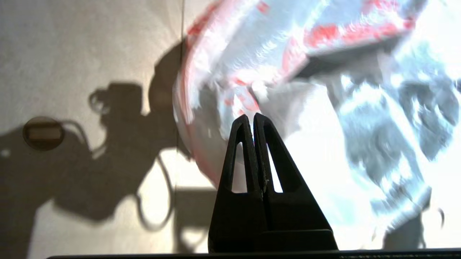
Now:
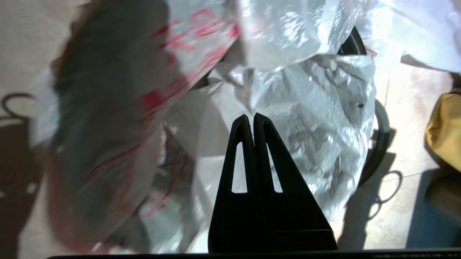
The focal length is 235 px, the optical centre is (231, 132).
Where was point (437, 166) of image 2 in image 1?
out of view
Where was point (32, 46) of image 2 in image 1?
[127, 33]
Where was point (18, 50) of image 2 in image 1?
[116, 35]
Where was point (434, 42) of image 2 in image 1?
out of view
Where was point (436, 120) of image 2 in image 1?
out of view
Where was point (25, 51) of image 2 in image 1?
[120, 36]
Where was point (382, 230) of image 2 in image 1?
out of view
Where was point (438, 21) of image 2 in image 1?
out of view
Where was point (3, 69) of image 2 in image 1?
[100, 48]
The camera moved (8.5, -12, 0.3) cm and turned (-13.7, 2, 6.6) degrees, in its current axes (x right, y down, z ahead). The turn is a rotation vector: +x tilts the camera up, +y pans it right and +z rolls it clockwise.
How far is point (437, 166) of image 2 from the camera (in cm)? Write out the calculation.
In image 1: out of view, so can't triangulate
Depth: about 70.9 cm
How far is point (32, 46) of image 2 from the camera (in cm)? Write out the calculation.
In image 1: (127, 33)
Lens distortion: small
Corrected for the turn = (127, 33) rotated by (13.7, -2, -6.6) degrees = (85, -29)
Parallax in y = -29 - 46 = -75 px
Pixels from centre = -29 - 132 = -161 px
Depth = (focal length * move down - pixels from centre * move ahead) / parallax = (235 * (-12) - (-161) * 0.3) / (-75) = (-2820 - (-48.3)) / (-75) = -2771.7 / (-75) = 37.0 cm
